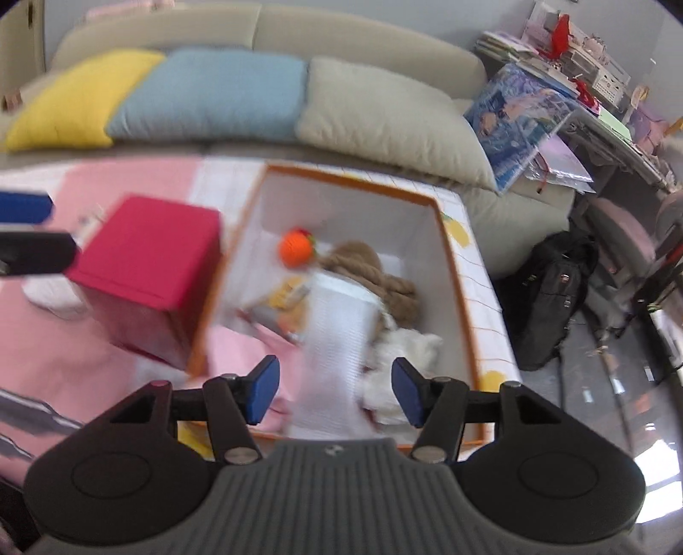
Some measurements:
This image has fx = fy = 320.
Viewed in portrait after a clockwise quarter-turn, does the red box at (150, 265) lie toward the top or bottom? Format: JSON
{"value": "top"}
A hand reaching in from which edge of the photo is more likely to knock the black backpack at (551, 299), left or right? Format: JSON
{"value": "right"}
